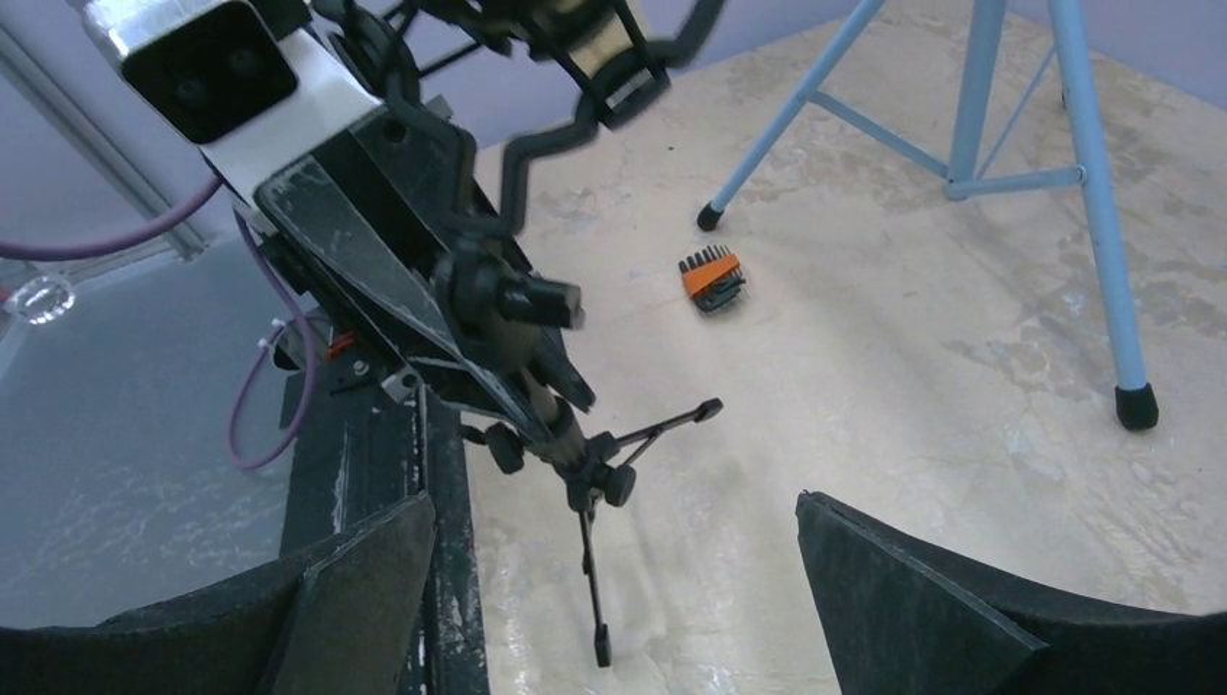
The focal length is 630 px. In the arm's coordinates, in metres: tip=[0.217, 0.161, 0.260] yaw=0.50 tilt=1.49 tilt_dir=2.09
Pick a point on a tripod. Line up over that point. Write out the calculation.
Tripod: at (1088, 174)
Spot straight below the gripper: below the picture
Offset right in the picture: about 0.245 m
Offset up in the picture: about 0.233 m
Picture right, in the arm's axes = (cos(yaw), sin(yaw)) = (cos(0.50), sin(0.50)) = (0.878, 0.479)
Picture up, in the arm's axes = (-sin(yaw), cos(yaw)) = (-0.479, 0.878)
Move = offset right * picture right + offset up * picture up = 0.245 * (0.878, 0.479) + 0.233 * (-0.479, 0.878) = (0.104, 0.322) m
Target = tip + move = (0.217, 0.161) + (0.104, 0.322) = (0.321, 0.483) m
Distance to move = sqrt(0.104^2 + 0.322^2) = 0.338 m
Already lined up (within 0.02 m)? 0.338 >= 0.02, so no
